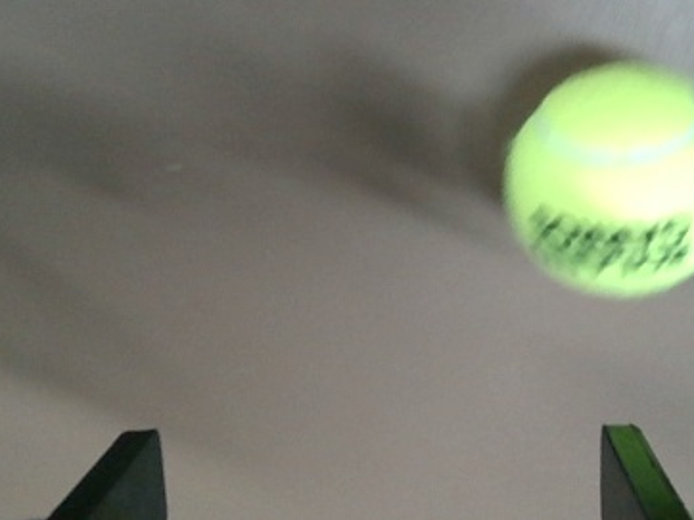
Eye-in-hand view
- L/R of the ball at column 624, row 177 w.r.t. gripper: right
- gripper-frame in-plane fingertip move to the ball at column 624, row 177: 0.060 meters to the right, 0.055 meters up
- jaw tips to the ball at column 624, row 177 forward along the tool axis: 0.032 meters
